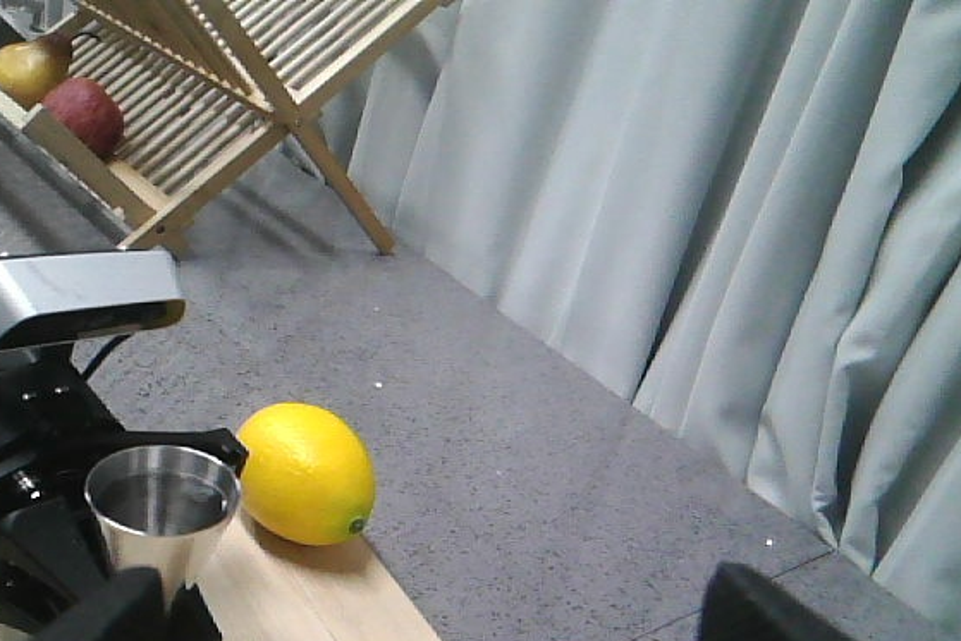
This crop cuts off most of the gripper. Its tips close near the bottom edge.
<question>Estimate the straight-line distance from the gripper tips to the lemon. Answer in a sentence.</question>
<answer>The distance separating the lemon from the fingertips is 29.0 cm.</answer>
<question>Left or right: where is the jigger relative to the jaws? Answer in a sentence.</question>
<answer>Compared with the jaws, the jigger is off to the left.</answer>
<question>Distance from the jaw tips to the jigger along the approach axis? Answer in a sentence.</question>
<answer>Measured along the approach axis, the fingertips are short of the jigger by 15.0 cm.</answer>
